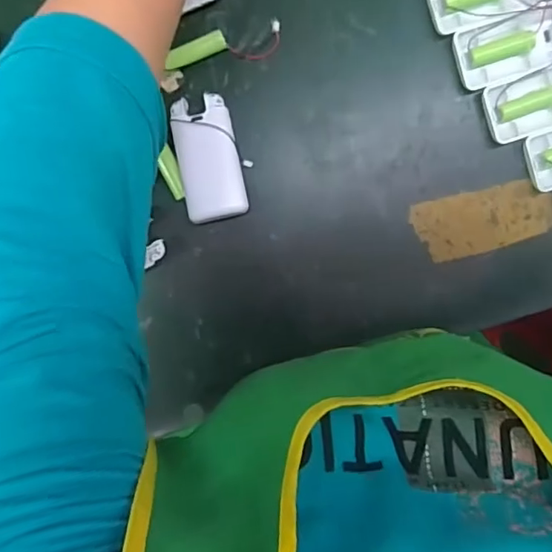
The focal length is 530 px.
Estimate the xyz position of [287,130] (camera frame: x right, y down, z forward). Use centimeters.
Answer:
(1.0, -11.4, 41.1)

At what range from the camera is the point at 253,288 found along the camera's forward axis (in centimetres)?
43.2

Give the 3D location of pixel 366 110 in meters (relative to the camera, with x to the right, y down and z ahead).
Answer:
(0.071, -0.130, 0.404)

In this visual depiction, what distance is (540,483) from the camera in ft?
0.85

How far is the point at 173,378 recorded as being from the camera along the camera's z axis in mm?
438

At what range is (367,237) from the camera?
42.3 centimetres

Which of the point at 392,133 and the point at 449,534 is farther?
the point at 392,133

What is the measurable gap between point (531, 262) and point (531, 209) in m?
0.04

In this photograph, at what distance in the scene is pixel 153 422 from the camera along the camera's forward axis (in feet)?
1.43

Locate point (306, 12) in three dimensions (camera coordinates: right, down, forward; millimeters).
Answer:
(23, -201, 397)

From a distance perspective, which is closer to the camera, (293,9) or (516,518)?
(516,518)

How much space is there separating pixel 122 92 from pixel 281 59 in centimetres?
16.0

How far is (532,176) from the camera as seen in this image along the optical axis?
398mm

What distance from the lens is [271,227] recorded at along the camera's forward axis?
42.5cm

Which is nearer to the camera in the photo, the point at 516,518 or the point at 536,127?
the point at 516,518

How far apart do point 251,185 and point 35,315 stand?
8.56 inches

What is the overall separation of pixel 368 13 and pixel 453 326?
0.837 ft

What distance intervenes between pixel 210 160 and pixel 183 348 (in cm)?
15.0

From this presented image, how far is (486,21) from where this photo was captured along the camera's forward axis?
1.243 ft

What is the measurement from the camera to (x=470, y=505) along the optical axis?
0.25 meters

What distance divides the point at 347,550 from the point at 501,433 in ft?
0.34
